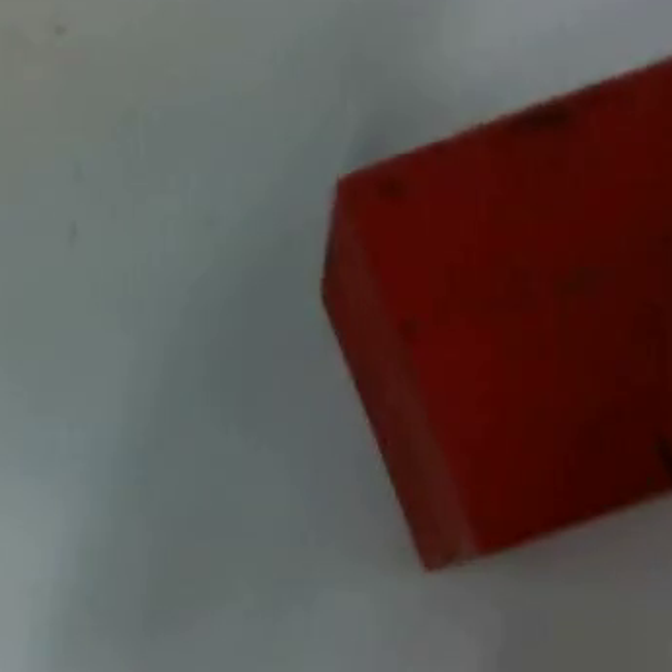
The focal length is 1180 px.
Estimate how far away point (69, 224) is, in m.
0.200
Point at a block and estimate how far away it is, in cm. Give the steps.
Pixel: (567, 298)
Edge pixels: (510, 115), (646, 499)
Span in pixels = sqrt((646 - 510)**2 + (499 - 115)**2) = 407 px
True span ~ 4.9 cm
Depth = focal length * true span / span in pixels = 1180 * 4.9 / 407 = 14.2 cm
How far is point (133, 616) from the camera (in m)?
0.189
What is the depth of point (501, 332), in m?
0.142
